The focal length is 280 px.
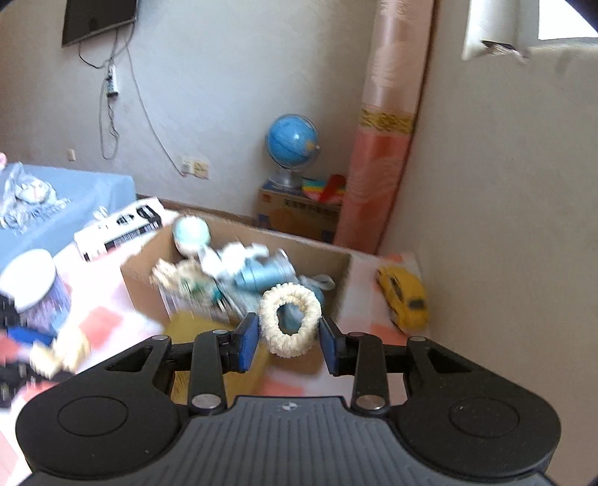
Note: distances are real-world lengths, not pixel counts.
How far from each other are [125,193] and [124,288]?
63.9 cm

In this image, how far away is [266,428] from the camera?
48mm

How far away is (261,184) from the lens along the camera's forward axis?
50.92 inches

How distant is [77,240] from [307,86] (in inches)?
39.97

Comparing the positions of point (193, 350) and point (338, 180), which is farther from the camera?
point (338, 180)

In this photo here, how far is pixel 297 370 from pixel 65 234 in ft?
2.566

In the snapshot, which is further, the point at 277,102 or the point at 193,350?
the point at 277,102

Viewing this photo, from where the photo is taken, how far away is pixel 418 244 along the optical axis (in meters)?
0.478

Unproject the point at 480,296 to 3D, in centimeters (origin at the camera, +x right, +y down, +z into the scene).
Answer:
(18.7, 3.9, 22.9)

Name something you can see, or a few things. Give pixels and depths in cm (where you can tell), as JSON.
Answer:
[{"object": "toy car", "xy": [406, 299], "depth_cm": 32.0}, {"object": "scrunchie", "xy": [290, 320]}]

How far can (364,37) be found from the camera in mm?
815

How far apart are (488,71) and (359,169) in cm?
51.1

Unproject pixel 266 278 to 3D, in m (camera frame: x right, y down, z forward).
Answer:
(-0.025, 0.022, 0.277)

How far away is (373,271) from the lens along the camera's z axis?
0.413 meters

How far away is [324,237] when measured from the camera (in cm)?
108.7

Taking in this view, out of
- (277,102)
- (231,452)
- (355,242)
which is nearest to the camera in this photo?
(231,452)

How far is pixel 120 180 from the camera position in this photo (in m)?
0.768

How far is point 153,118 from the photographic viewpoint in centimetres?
119.7
